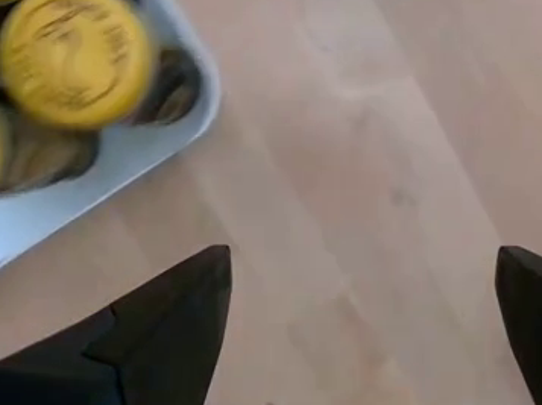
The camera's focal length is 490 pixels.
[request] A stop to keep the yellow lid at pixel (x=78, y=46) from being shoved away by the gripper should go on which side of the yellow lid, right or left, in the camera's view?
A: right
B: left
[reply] B
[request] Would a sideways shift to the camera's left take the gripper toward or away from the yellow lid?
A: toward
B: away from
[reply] A
